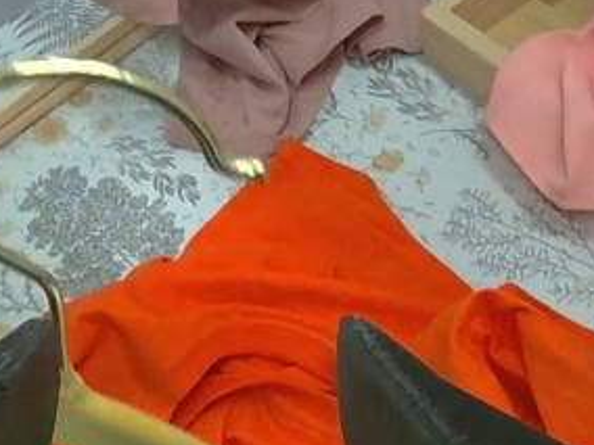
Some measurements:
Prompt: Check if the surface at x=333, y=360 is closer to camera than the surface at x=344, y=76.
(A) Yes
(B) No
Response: A

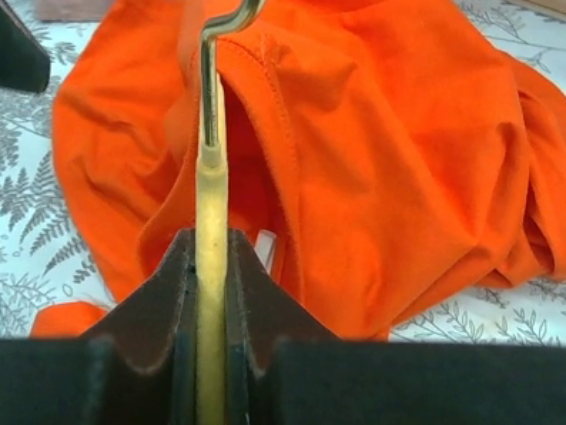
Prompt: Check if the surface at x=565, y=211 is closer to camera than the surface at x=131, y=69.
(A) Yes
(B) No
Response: A

